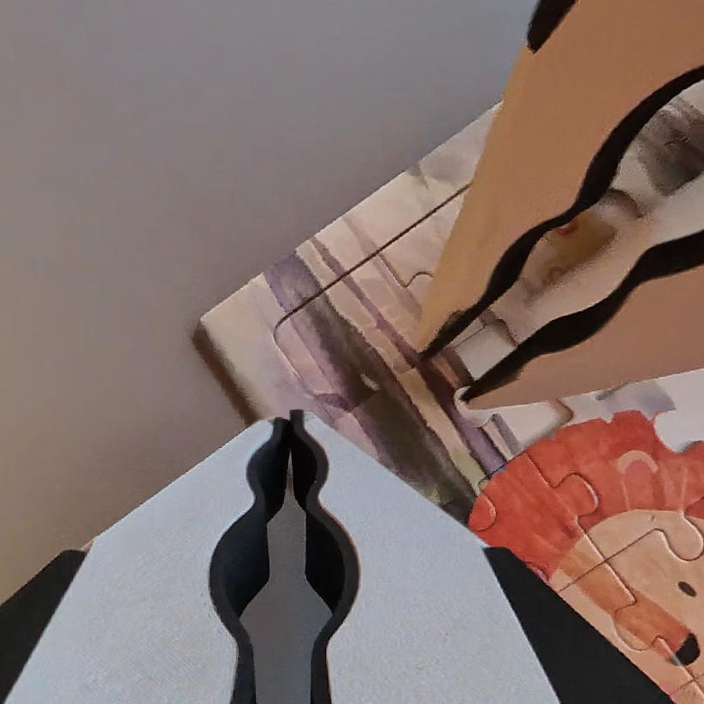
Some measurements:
Of the two, the point at 297,579 and the point at 358,693, the one nearest the camera is the point at 358,693.
From the lens, the point at 332,44 is about 20.2 cm away.
The image puts the point at 497,210 at a depth of 13.8 cm.
The vector from the point at 358,693 to the point at 497,210 has a length of 9.6 cm.
Between the point at 297,579 and the point at 332,44, the distance is 14.1 cm.
